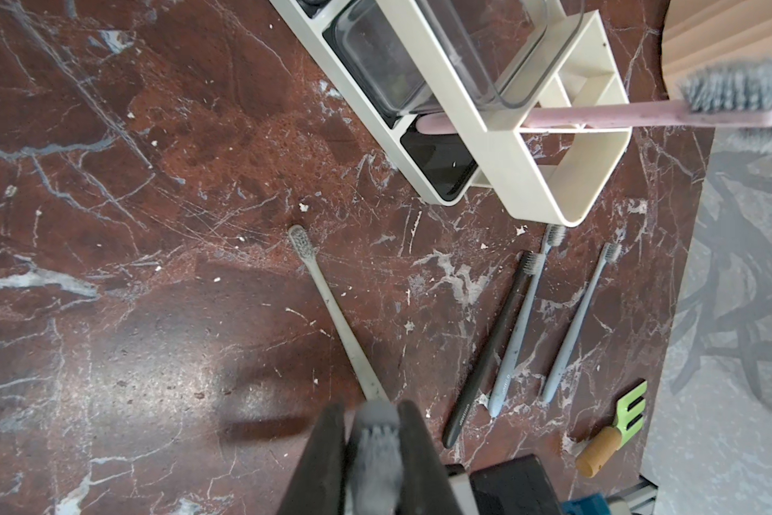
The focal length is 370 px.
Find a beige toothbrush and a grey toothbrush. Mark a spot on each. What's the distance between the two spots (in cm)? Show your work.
Beige toothbrush: at (298, 234), depth: about 22.4 cm
Grey toothbrush: at (612, 250), depth: about 42.0 cm
Gap across the image: about 32.5 cm
Depth gap = 42.0 - 22.4 = 19.6 cm
Total distance = sqrt(gap across the image^2 + depth gap^2) = sqrt(32.5^2 + 19.6^2) = 38.0 cm
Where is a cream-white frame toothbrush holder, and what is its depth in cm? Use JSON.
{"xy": [543, 194], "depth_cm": 17.8}
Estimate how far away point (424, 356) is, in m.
0.304
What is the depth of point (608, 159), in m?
0.208
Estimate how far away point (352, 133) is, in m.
0.245
